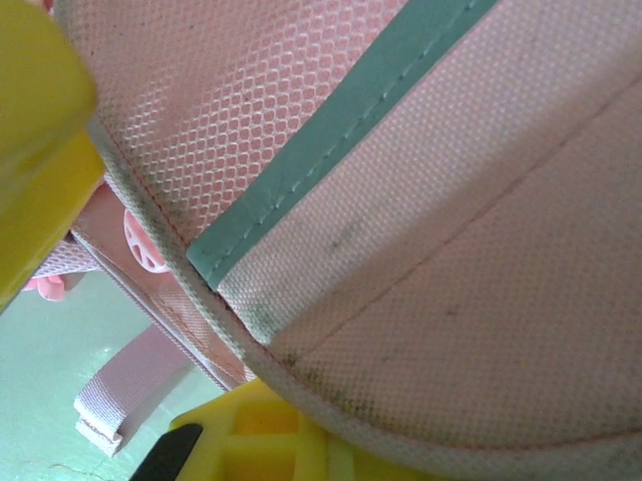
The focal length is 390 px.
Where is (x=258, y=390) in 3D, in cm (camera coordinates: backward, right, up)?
(-7.5, -1.1, -2.9)

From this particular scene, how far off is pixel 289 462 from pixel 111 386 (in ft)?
0.59

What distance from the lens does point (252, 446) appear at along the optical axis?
59 mm

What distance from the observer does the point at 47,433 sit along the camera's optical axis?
0.688ft

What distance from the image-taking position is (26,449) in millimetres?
214

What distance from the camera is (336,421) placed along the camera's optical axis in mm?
64

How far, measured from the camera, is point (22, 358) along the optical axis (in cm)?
21.1

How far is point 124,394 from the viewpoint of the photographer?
0.647 feet

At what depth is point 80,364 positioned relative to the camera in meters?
0.20

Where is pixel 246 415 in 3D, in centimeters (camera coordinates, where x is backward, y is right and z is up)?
(-7.0, -1.3, -3.2)

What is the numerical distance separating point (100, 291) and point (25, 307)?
0.164 ft

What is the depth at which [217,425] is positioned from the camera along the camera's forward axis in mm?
64

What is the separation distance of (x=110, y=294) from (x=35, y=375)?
6.8 centimetres

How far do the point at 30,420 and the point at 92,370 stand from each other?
5.2 centimetres

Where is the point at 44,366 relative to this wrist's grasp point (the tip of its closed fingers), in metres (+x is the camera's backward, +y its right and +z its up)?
(-0.115, -0.148, -0.034)

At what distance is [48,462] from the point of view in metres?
0.21

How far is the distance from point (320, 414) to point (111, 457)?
0.20 m

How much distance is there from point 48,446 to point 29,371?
4.2 cm

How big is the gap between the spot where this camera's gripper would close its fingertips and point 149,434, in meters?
0.15

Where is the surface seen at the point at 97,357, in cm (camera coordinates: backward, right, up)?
(-20.0, -11.3, -6.1)
